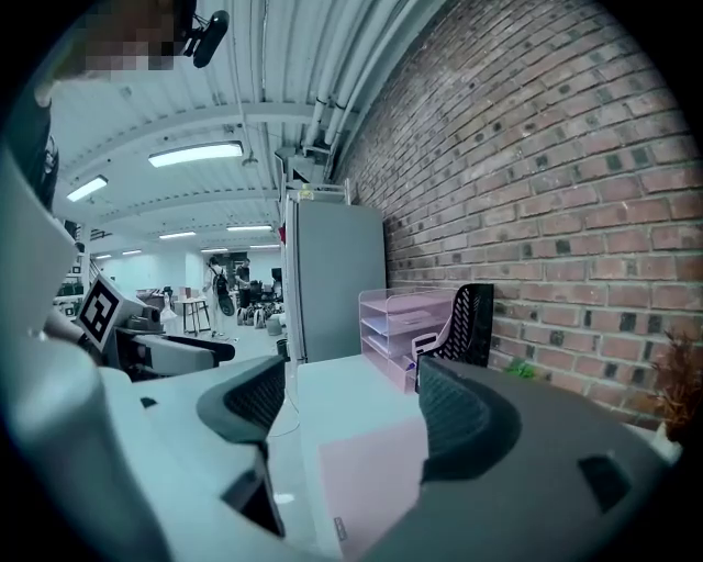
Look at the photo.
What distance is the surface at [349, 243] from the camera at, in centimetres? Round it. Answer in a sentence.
The surface at [349, 243] lies at roughly 88 cm from the camera.
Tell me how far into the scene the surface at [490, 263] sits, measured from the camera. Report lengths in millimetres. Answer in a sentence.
The range from the camera to the surface at [490, 263] is 444 mm.
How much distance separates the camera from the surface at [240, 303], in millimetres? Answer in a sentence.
Relative to the camera, the surface at [240, 303] sits at a depth of 3515 mm.
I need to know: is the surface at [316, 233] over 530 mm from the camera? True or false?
true
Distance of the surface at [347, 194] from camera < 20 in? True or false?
false
